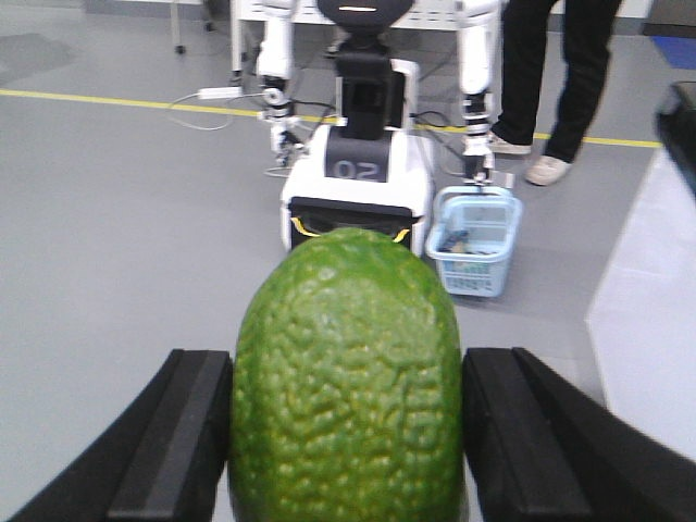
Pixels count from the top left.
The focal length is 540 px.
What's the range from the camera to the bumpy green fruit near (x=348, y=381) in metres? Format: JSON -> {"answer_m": 0.10}
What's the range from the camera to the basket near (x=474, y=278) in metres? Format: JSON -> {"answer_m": 1.60}
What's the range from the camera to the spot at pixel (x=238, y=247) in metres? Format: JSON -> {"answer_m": 1.95}
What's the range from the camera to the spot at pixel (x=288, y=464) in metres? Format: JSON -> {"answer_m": 0.10}
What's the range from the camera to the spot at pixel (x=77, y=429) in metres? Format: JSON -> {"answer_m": 1.37}
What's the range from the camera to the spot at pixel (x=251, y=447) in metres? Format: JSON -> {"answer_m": 0.10}
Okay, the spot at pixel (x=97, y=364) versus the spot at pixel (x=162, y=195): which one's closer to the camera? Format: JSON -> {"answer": "spot at pixel (x=97, y=364)"}
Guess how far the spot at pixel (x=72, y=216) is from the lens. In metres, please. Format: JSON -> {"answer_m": 2.11}
